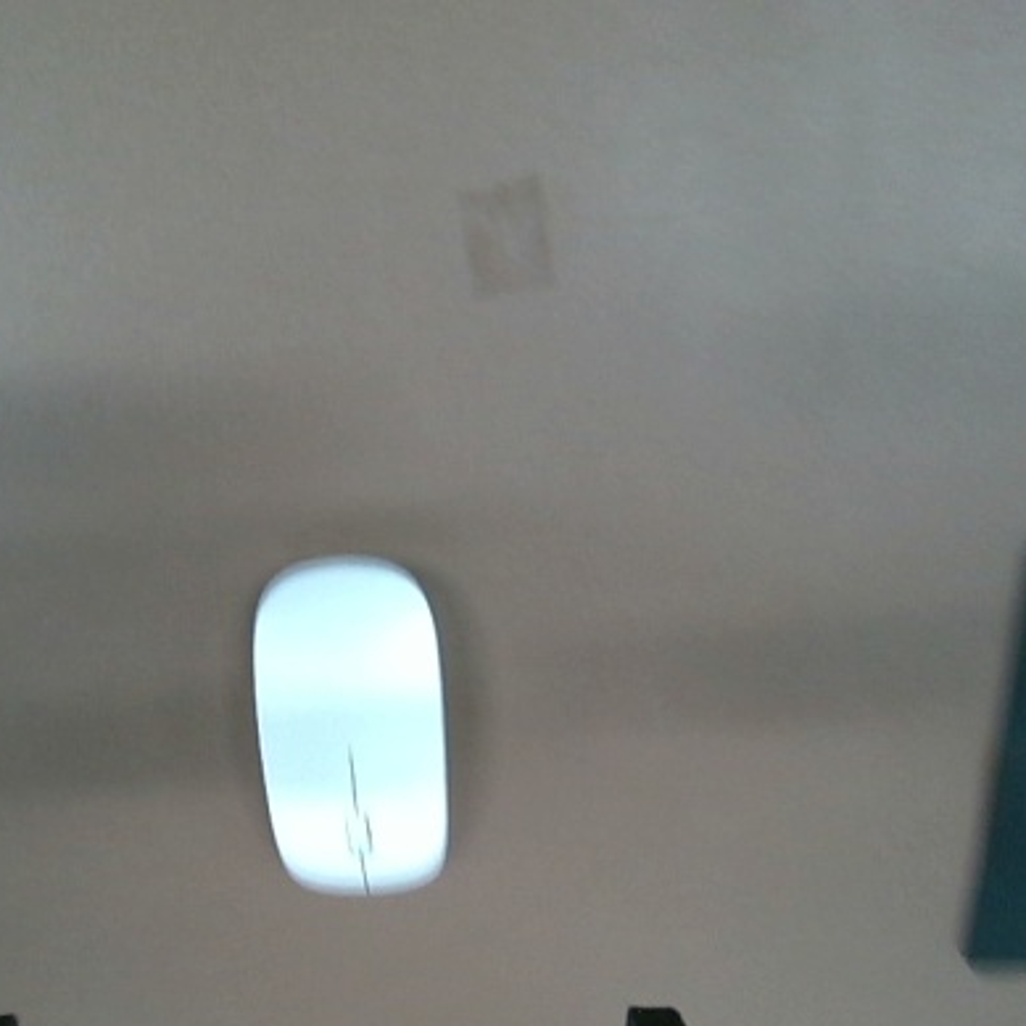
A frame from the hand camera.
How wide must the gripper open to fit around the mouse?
Approx. 2.3 in

